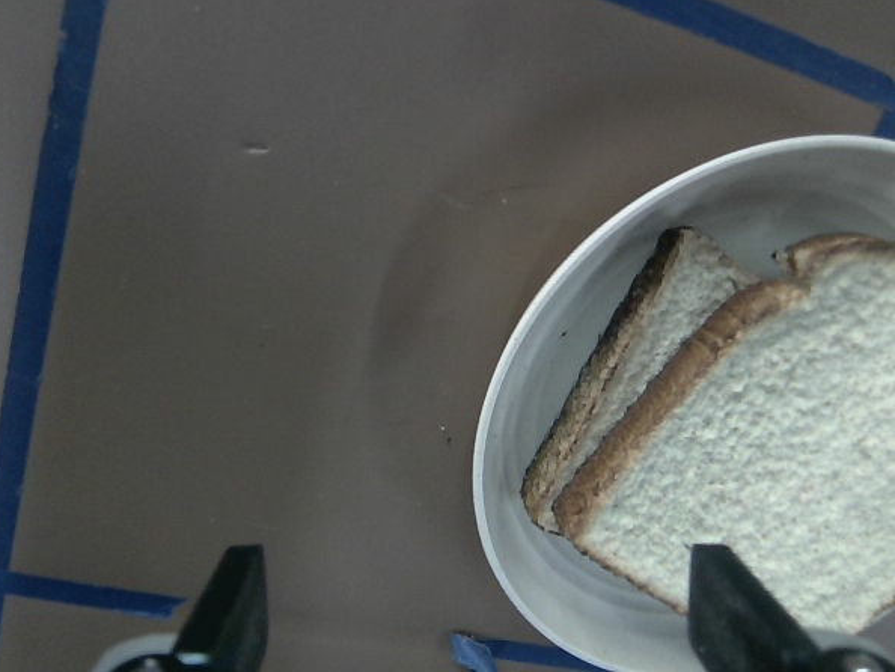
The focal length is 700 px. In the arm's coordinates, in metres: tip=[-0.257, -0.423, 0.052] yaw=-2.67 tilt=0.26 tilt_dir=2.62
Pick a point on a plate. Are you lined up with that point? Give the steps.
Plate: pixel (769, 196)
Spot straight below the gripper: (420, 407)
Gap right in the picture ≈ 0.110 m
Gap up in the picture ≈ 0.068 m
Picture right, in the arm's axes = (cos(yaw), sin(yaw)) = (cos(-2.67), sin(-2.67)) = (-0.891, -0.454)
Picture up, in the arm's axes = (-sin(yaw), cos(yaw)) = (0.454, -0.891)
Move = gap right × picture right + gap up × picture up = 0.110 × (-0.891, -0.454) + 0.068 × (0.454, -0.891) = (-0.067, -0.111) m
New position = tip + move = (-0.257, -0.423) + (-0.067, -0.111) = (-0.324, -0.534) m
Length of the move = √((-0.067)² + (-0.111)²) = 0.130 m
Lined up (within 0.02 m)? 0.130 ≥ 0.02, so no
